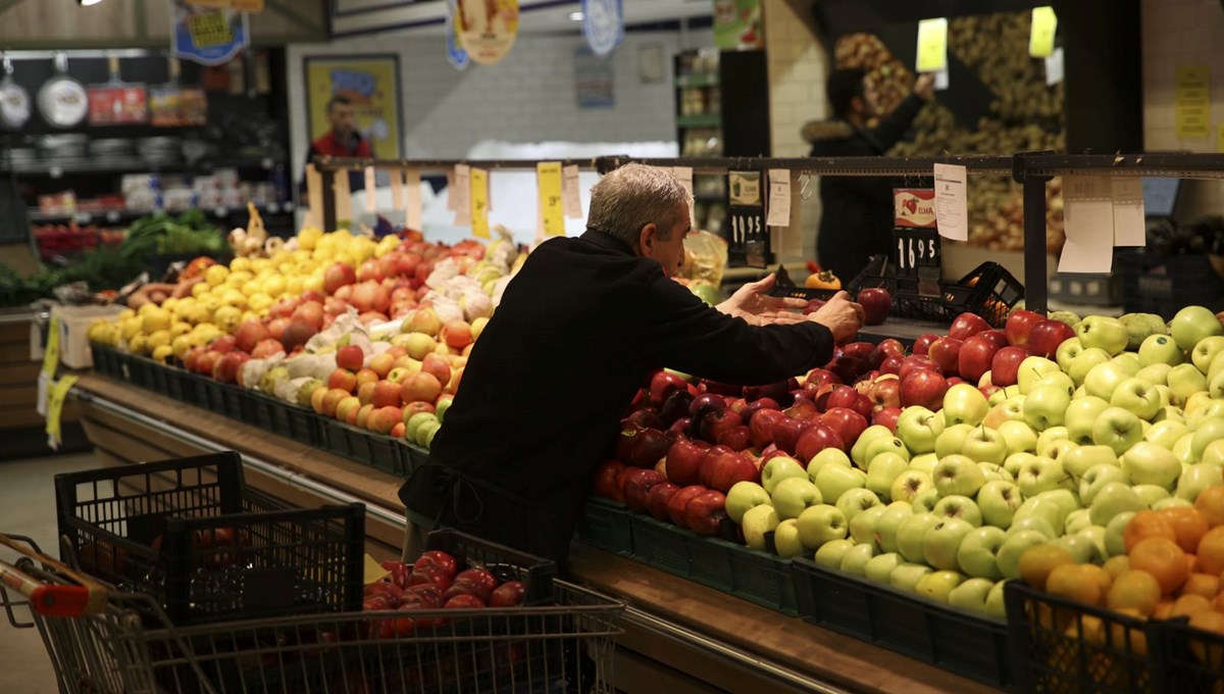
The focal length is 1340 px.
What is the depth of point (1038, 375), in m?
2.916
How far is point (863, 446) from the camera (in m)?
2.910
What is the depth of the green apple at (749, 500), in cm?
288.7
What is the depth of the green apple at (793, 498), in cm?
278.5
